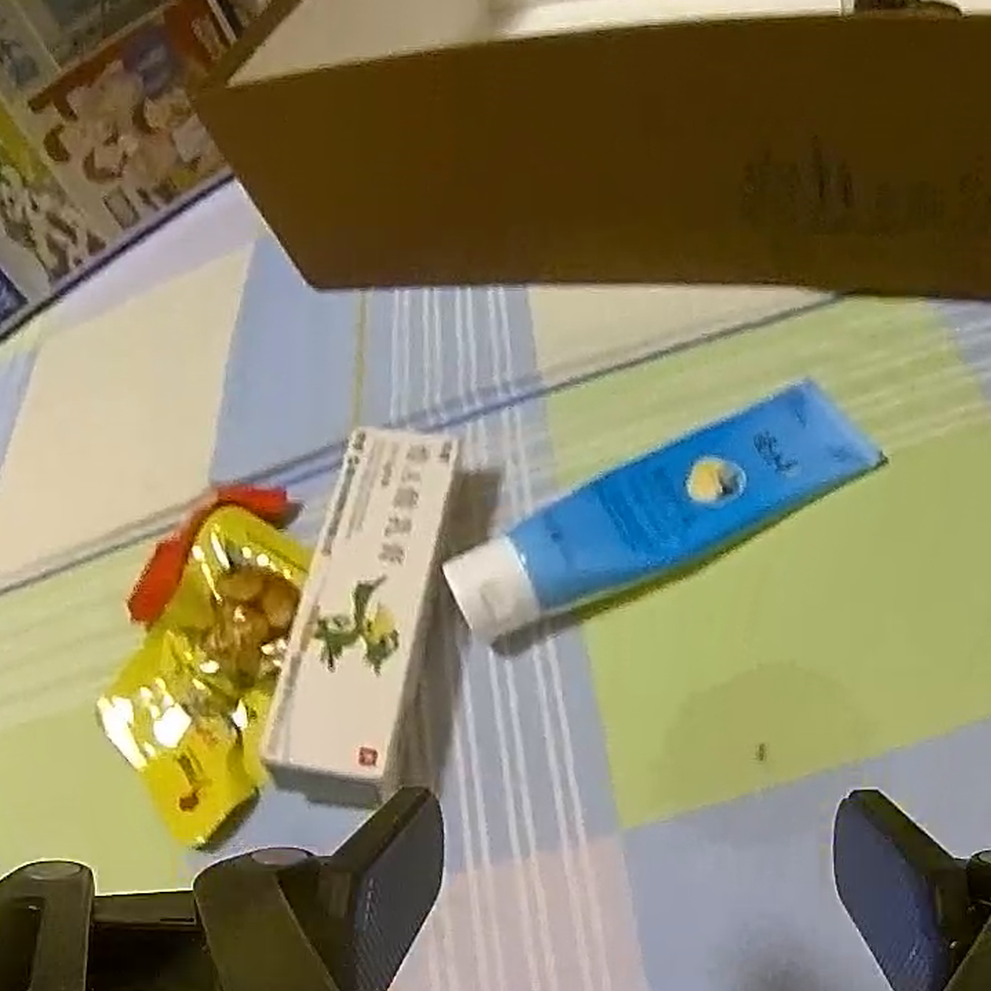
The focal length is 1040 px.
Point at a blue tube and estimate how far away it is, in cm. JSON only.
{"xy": [744, 472], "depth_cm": 33.4}
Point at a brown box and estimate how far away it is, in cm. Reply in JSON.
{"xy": [583, 54], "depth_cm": 30.2}
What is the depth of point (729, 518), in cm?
32.4
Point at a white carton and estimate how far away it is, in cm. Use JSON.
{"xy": [338, 707], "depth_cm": 29.3}
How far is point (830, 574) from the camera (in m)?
0.311
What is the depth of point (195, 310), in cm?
47.8
